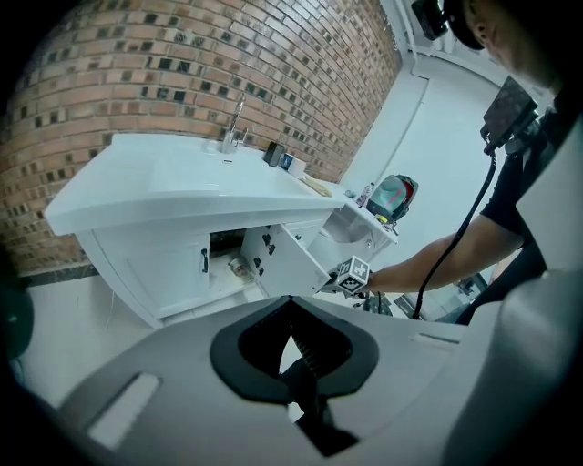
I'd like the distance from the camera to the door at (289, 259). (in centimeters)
55.0 centimetres.
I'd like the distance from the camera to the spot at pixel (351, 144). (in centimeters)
122.9 centimetres.
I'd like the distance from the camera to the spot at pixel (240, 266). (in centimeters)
77.1 centimetres.
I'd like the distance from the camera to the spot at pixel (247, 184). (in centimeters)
50.1 centimetres.
